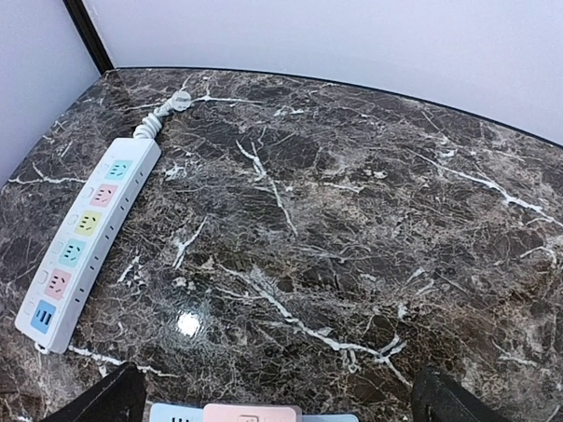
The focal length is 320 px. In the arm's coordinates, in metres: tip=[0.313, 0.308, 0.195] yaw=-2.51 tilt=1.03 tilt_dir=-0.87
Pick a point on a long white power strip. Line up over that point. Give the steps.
Long white power strip: at (64, 279)
Going straight down, the gripper lands at: (303, 401)
Offset right in the image ≈ -0.262 m
Offset up in the image ≈ 0.107 m
Image right, in the arm's axes = (cos(yaw), sin(yaw)) = (cos(-2.51), sin(-2.51)) = (-0.807, -0.590)
Image up, in the arm's axes = (-sin(yaw), cos(yaw)) = (0.590, -0.807)
Move = offset right × image right + offset up × image up = -0.262 × (-0.807, -0.590) + 0.107 × (0.590, -0.807) = (0.275, 0.068) m
New position = tip + move = (0.313, 0.308) + (0.275, 0.068) = (0.588, 0.376) m
Length of the move = √(0.275² + 0.068²) = 0.283 m
Lined up to begin with (within 0.02 m)? 0.283 ≥ 0.02, so no
